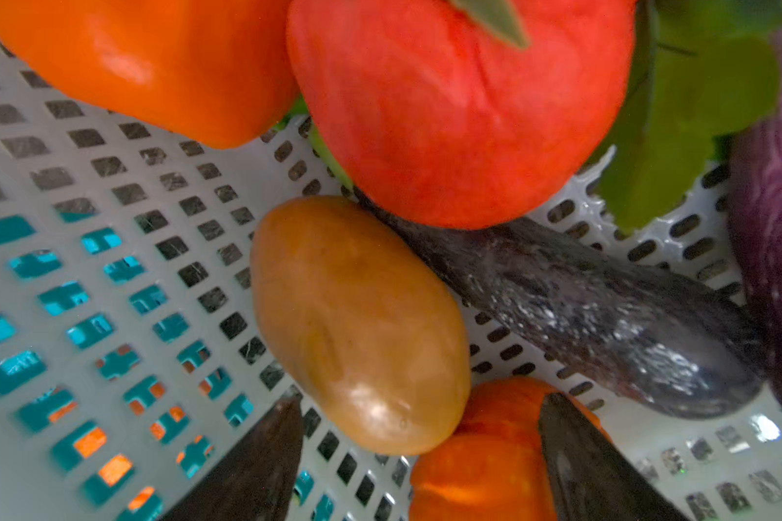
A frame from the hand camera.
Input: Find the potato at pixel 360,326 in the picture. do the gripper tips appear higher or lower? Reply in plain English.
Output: The gripper tips are lower in the picture.
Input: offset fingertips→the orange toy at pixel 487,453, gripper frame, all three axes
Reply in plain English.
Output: 0.021 m right, 0.015 m down and 0.002 m back from the fingertips.
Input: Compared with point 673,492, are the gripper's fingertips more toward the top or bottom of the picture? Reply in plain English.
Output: The gripper's fingertips are nearer the top of the picture than point 673,492.
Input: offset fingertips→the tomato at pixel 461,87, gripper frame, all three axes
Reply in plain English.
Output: 0.007 m right, 0.082 m up and 0.003 m back from the fingertips.
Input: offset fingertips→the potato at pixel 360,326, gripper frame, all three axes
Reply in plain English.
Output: 0.015 m left, 0.026 m up and 0.005 m forward from the fingertips.
